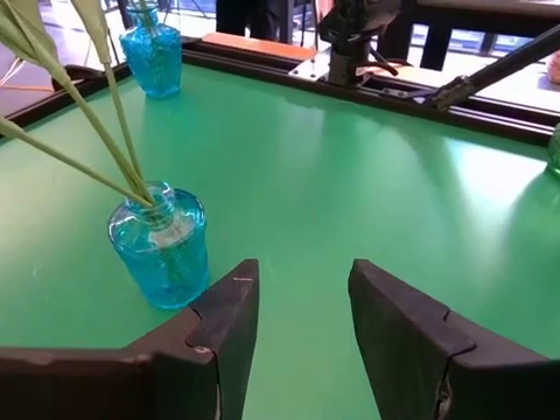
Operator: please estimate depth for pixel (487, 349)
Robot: ~6.0 centimeters
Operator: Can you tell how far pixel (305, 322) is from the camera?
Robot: ~29.7 centimeters
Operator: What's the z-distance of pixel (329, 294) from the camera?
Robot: ~31.7 centimeters
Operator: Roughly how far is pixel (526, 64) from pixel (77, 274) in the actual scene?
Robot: ~52.4 centimeters
